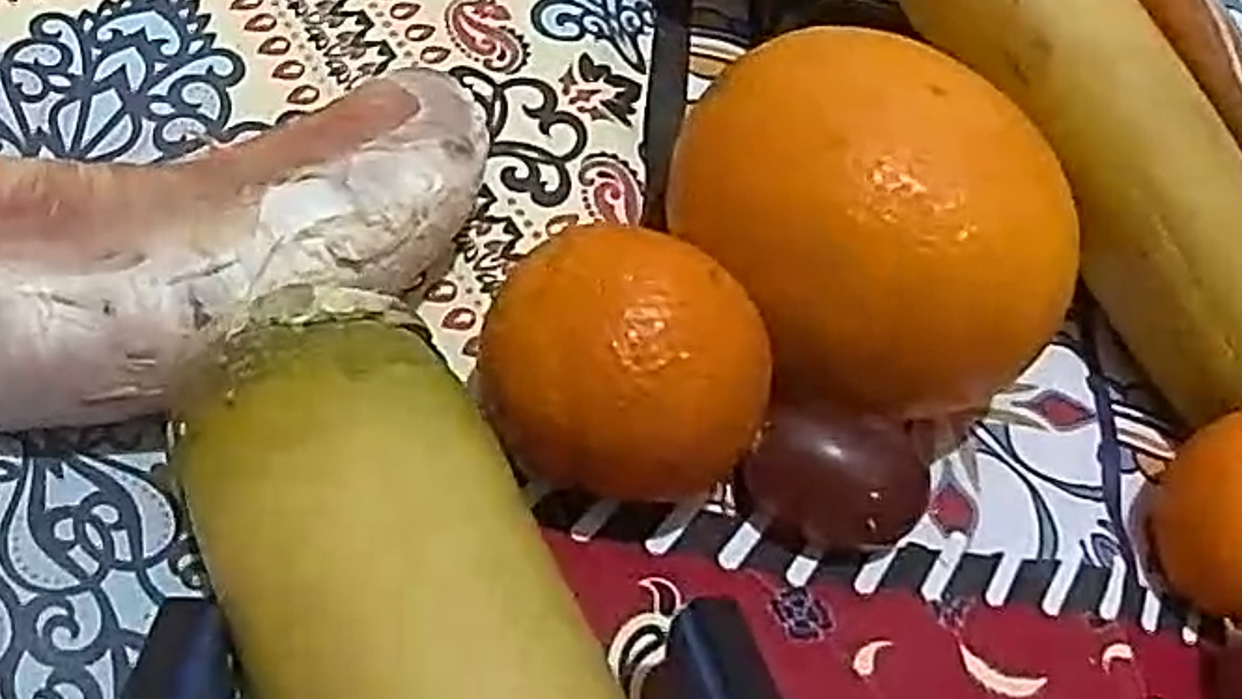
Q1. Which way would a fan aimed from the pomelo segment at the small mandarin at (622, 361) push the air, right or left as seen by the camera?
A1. right

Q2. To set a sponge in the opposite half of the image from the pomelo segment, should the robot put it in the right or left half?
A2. right

